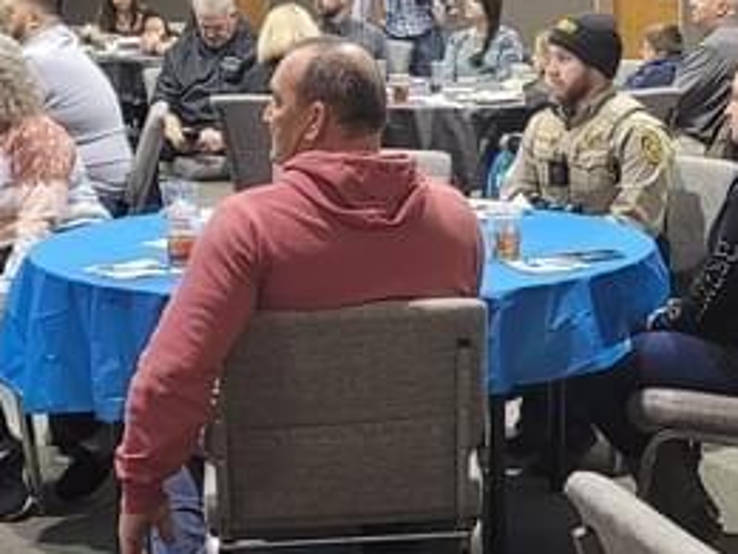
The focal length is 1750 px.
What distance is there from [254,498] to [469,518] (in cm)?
41

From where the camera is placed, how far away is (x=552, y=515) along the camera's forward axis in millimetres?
4650

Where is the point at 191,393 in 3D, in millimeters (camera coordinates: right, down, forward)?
(-302, 204, 3200)

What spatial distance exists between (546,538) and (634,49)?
9.97 metres

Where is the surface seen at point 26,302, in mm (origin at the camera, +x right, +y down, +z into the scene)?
(-763, 57, 4227)

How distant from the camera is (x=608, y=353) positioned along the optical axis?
407 cm

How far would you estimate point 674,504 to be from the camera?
4.36 m

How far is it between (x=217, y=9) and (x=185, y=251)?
4869 millimetres

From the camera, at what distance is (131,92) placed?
1205cm

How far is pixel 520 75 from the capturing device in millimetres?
9739

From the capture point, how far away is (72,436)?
16.3 feet

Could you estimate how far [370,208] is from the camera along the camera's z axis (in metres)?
3.29

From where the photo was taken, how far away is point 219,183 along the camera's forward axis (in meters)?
9.84

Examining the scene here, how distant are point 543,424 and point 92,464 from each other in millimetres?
1231

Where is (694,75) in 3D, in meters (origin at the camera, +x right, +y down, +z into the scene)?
(1.44, -0.90, 7.67)

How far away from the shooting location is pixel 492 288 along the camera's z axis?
12.8 ft

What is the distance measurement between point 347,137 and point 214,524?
0.77 metres
